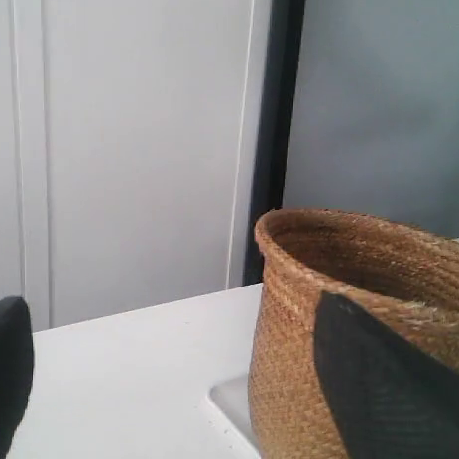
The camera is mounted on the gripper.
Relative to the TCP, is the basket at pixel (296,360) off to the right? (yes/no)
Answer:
yes
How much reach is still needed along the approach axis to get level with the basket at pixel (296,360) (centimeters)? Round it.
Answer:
approximately 26 centimeters
